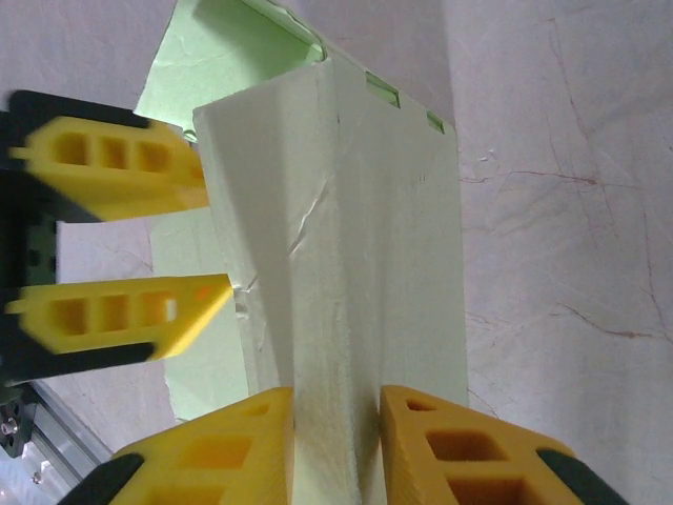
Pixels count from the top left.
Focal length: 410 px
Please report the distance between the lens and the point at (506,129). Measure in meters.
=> about 0.153 m
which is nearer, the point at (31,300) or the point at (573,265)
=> the point at (31,300)
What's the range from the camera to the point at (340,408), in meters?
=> about 0.083 m
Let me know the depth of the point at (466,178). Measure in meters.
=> about 0.162 m
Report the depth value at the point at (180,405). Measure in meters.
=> about 0.256 m
